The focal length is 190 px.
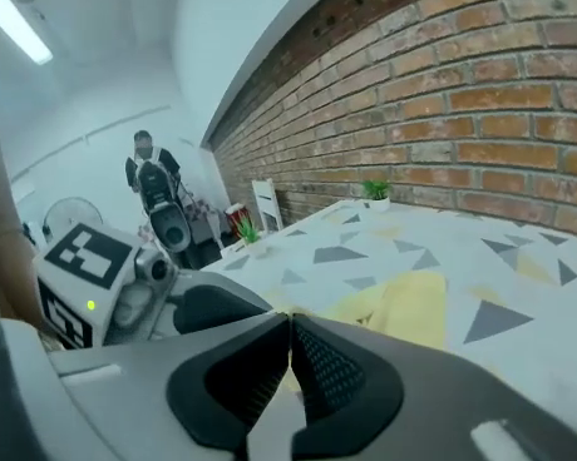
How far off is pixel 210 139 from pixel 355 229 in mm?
2476

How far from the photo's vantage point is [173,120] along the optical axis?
84.31 inches

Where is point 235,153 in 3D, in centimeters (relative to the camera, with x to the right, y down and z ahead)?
(-50.0, -71.5, 164.8)

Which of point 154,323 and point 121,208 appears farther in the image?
point 121,208

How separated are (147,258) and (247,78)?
107.6 cm

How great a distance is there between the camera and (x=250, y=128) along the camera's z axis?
1.173m

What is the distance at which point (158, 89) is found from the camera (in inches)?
75.30

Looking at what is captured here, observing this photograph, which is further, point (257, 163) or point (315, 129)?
point (257, 163)

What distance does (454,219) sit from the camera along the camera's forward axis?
14.43 inches

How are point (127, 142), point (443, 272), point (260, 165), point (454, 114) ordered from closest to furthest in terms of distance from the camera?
1. point (443, 272)
2. point (454, 114)
3. point (260, 165)
4. point (127, 142)

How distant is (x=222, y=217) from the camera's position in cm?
241.1

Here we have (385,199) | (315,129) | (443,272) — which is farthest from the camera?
(315,129)

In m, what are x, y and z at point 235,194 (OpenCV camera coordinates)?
(-0.671, -0.446, 2.300)

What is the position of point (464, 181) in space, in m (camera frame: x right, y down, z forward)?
(0.421, -0.115, 0.340)

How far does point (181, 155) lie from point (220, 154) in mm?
680

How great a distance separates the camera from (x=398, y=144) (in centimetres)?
45.1

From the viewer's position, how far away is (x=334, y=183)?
0.748 meters

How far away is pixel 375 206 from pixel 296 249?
0.269 meters

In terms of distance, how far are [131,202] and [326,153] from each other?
2.665 m

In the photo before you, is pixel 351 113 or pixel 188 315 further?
pixel 351 113

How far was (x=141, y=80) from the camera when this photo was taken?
5.753 feet

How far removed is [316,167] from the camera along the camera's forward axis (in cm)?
79.3

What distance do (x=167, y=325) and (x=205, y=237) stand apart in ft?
8.241
